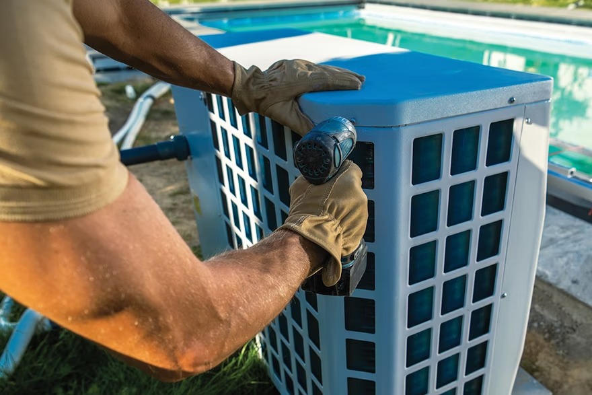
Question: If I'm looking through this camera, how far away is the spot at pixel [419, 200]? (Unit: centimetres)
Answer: 98

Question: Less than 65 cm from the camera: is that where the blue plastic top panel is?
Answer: no

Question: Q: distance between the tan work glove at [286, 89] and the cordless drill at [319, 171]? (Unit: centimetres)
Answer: 22

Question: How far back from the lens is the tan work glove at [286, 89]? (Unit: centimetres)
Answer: 102

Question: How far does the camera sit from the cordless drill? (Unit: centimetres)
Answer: 85

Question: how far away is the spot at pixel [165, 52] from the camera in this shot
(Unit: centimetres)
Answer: 104

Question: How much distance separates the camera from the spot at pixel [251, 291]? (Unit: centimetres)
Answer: 76

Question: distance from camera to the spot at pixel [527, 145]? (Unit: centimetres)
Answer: 101

